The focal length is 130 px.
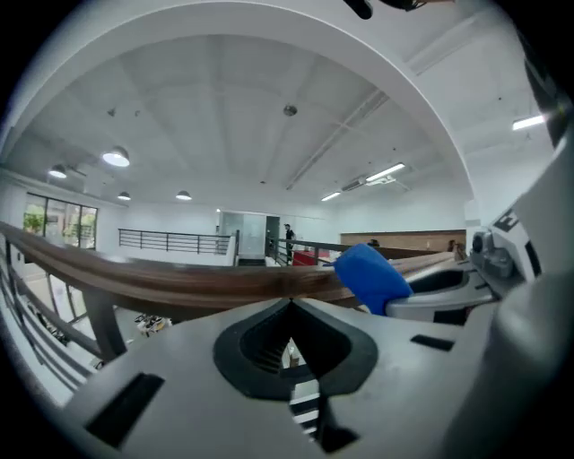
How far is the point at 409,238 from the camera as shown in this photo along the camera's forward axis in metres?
3.524

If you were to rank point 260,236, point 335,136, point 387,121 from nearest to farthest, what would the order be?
point 387,121 → point 335,136 → point 260,236

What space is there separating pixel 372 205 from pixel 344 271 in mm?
6015

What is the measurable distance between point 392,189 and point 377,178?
145.9cm

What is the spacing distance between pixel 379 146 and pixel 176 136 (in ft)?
17.601

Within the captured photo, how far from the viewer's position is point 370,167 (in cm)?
368.2

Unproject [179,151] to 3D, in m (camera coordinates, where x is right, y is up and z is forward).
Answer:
(-3.494, 2.494, 3.249)

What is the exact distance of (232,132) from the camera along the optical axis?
9.431ft

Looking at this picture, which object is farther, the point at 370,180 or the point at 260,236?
the point at 260,236

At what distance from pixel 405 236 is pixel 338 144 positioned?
3.583 m

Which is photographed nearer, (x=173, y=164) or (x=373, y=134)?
(x=373, y=134)

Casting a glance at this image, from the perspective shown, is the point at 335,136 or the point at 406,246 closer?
the point at 335,136

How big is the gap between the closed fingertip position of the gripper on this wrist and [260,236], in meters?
7.879

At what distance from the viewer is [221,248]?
222.66 inches

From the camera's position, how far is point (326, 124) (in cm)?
251.0

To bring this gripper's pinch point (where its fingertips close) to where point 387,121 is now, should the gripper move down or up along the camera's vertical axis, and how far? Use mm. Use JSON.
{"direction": "up", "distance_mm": 2258}

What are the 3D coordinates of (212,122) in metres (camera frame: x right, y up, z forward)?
(-1.830, 2.553, 2.435)

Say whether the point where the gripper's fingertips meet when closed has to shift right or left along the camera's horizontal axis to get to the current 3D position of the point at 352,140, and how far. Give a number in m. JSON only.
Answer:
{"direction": "right", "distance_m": 1.514}

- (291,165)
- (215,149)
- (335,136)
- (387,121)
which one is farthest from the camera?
(291,165)

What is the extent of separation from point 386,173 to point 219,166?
554.5cm

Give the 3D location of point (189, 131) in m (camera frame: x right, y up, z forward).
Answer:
(-2.571, 2.549, 2.545)

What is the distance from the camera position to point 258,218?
788.9cm

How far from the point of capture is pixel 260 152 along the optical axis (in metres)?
3.829

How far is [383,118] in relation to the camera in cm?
190.3

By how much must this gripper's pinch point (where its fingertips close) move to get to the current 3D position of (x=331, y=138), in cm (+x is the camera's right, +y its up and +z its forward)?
(96.4, 218.1, 260.6)

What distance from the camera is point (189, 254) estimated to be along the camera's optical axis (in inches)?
200.66

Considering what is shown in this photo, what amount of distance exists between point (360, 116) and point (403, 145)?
147.2cm
